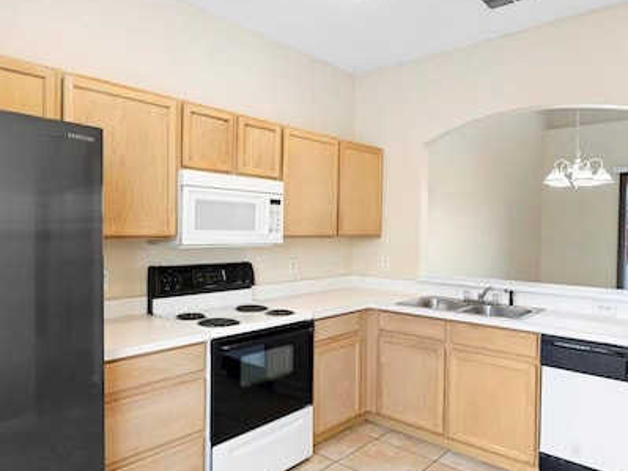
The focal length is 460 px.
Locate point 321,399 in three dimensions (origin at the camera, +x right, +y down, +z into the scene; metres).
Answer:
(0.05, 1.09, 3.07)

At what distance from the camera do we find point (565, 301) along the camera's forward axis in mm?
3163

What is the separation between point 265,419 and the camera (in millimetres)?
2632

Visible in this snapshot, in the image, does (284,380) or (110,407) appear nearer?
(110,407)

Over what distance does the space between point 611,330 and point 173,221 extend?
2456 mm

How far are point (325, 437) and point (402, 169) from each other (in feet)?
7.24

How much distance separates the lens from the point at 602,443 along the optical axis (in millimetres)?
2477

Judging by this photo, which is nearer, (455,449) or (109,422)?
(109,422)

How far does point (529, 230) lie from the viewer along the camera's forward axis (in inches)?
242

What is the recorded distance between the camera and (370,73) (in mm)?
4195

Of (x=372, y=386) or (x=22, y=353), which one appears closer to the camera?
(x=22, y=353)

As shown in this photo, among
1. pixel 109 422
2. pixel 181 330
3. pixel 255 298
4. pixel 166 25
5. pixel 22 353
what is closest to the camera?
pixel 22 353

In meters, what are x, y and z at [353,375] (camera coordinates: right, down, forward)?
(0.28, 1.01, 3.34)

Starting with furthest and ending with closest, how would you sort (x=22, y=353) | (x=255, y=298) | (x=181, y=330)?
1. (x=255, y=298)
2. (x=181, y=330)
3. (x=22, y=353)

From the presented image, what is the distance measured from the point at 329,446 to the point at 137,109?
2430mm

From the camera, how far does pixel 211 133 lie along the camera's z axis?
108 inches

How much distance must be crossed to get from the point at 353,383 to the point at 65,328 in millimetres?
2176

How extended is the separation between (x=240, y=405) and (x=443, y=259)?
9.46 ft

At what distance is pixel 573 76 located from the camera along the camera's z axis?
3104 millimetres

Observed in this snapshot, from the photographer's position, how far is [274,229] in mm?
3086

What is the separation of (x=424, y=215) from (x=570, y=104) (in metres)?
1.30

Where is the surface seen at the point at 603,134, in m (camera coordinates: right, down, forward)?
(3.46, -1.21, 5.68)

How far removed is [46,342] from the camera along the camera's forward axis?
1.61m
